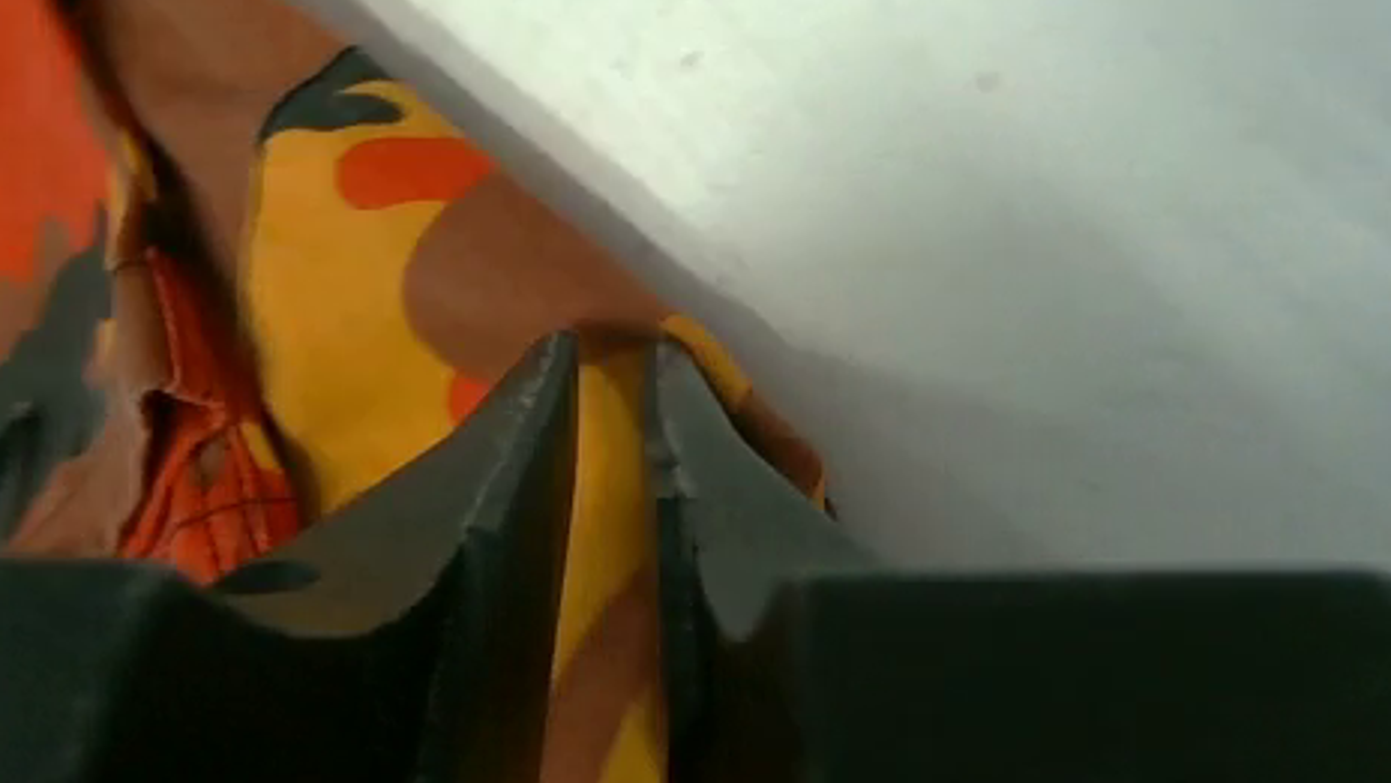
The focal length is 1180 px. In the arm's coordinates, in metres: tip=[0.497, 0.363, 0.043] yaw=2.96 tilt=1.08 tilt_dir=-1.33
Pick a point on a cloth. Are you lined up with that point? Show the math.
Cloth: at (160, 274)
Spot straight below the gripper: (620, 369)
Error right in the picture: about -0.098 m
Error up in the picture: about 0.013 m
Picture right, in the arm's axes = (cos(yaw), sin(yaw)) = (cos(2.96), sin(2.96)) = (-0.984, 0.181)
Picture up, in the arm's axes = (-sin(yaw), cos(yaw)) = (-0.181, -0.984)
Move = error right * picture right + error up * picture up = -0.098 * (-0.984, 0.181) + 0.013 * (-0.181, -0.984) = (0.094, -0.031) m
New position = tip + move = (0.497, 0.363) + (0.094, -0.031) = (0.591, 0.332) m
Length of the move = sqrt(0.094^2 + (-0.031)^2) = 0.099 m
Lined up (within 0.02 m)? 0.099 >= 0.02, so no
